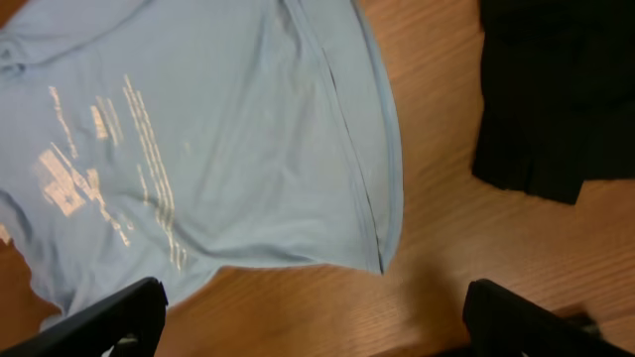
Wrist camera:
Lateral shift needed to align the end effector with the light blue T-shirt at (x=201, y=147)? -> Left by 13.8 centimetres
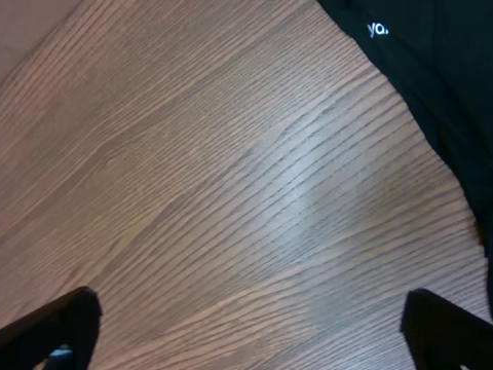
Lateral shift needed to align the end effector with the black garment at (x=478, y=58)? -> Right by 17.8 centimetres
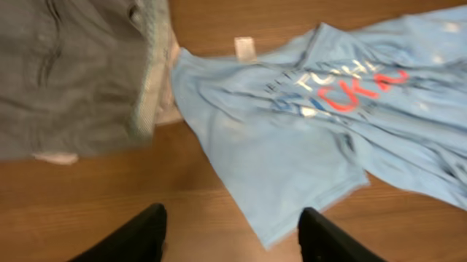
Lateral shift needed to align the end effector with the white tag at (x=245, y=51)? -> Right by 1.7 centimetres
